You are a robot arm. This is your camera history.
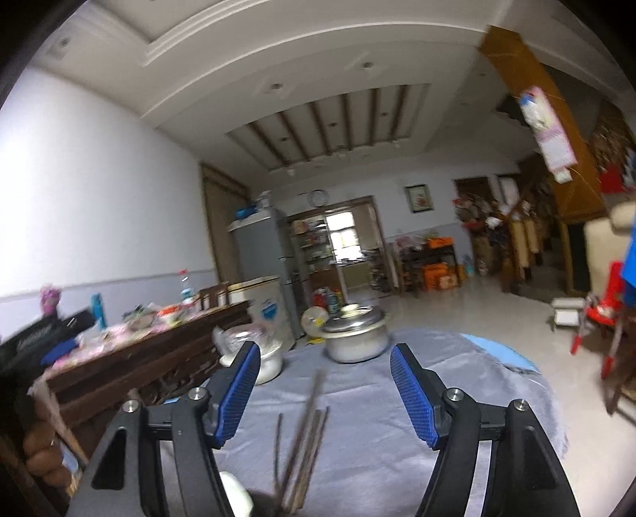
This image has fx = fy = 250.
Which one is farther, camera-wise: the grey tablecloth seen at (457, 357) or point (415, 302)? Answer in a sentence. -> Comparing the grey tablecloth seen at (457, 357) with point (415, 302), the object at greater depth is point (415, 302).
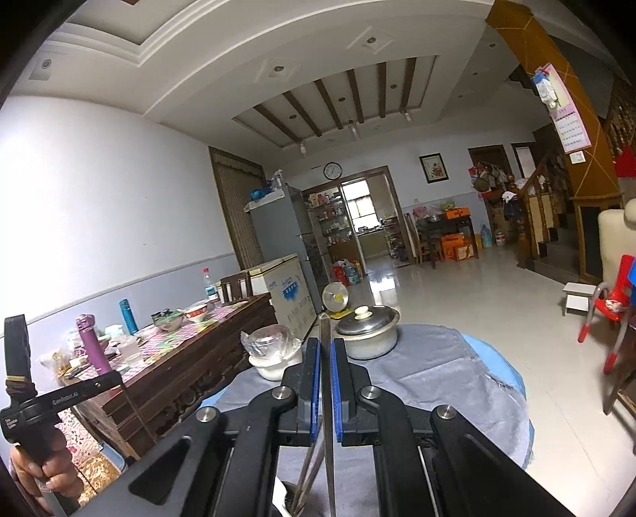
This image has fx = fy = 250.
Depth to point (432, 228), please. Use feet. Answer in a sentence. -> Along the camera's viewing axis, point (432, 228) is 12.7 ft out.
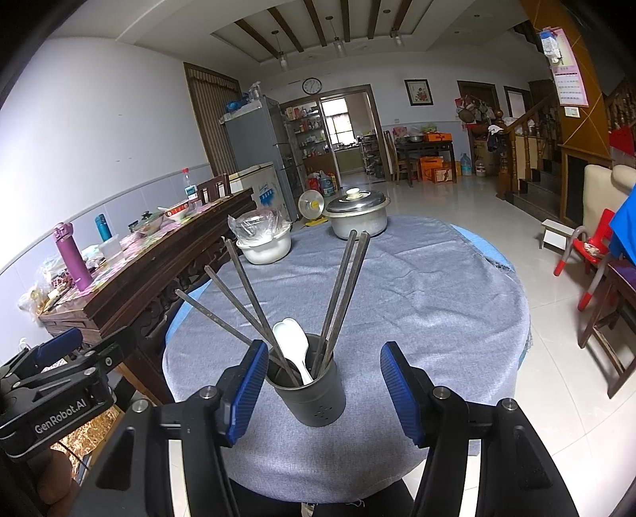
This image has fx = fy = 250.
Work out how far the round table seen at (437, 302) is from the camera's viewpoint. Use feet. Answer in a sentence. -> From where the picture was taken, the round table seen at (437, 302) is about 1.4 ft away.
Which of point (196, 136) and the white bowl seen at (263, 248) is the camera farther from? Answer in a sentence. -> Checking point (196, 136) against the white bowl seen at (263, 248), the farther from the camera turns out to be point (196, 136).
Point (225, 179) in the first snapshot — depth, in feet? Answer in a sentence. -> The depth of point (225, 179) in the first snapshot is 10.9 ft.
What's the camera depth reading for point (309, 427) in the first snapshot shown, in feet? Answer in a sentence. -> The estimated depth of point (309, 427) in the first snapshot shown from the camera is 1.2 ft.
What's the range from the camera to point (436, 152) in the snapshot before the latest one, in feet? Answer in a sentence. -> The photo places point (436, 152) in the snapshot before the latest one at a depth of 13.1 ft.
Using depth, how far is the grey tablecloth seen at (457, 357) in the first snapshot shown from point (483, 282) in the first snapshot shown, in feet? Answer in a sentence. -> As the crow flies, the grey tablecloth seen at (457, 357) in the first snapshot shown to point (483, 282) in the first snapshot shown is 12.7 ft.
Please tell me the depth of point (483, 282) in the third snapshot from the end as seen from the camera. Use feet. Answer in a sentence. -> Point (483, 282) in the third snapshot from the end sits 11.4 ft from the camera.
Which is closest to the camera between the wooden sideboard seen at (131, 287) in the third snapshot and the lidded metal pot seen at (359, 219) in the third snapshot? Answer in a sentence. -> Of the wooden sideboard seen at (131, 287) in the third snapshot and the lidded metal pot seen at (359, 219) in the third snapshot, nearest the camera position is the wooden sideboard.
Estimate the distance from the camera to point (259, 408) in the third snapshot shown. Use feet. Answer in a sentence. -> From the lens, point (259, 408) in the third snapshot shown is about 1.0 ft away.
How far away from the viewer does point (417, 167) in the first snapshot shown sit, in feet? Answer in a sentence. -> Measured from the camera, point (417, 167) in the first snapshot shown is 14.4 ft away.
